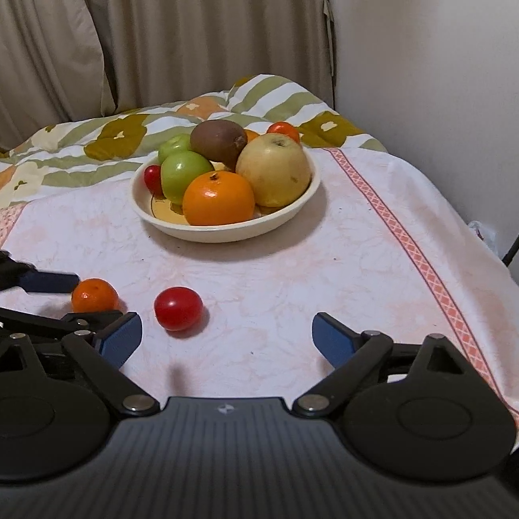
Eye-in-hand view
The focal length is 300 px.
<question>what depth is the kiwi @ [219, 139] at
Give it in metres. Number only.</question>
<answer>0.271</answer>
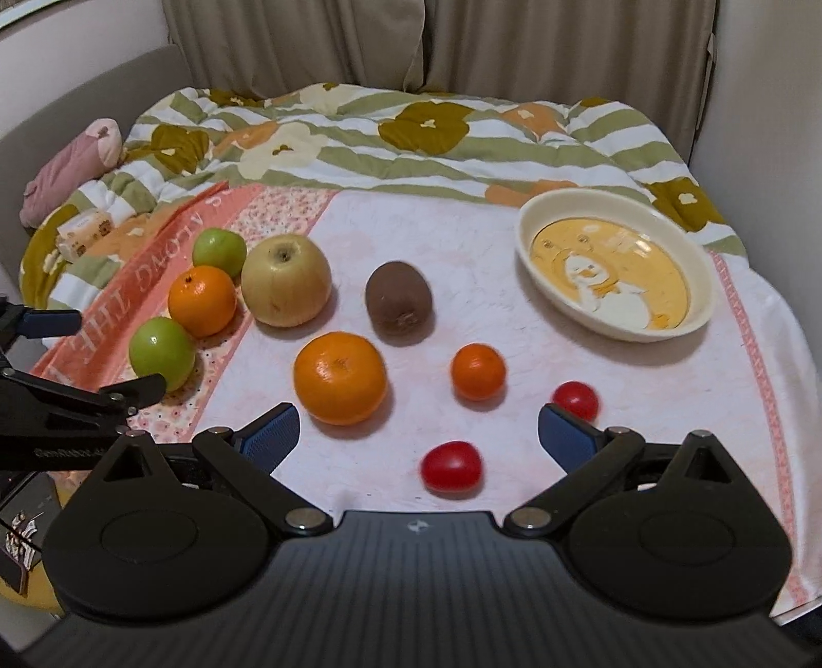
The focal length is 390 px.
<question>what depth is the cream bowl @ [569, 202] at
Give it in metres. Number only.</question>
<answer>0.362</answer>
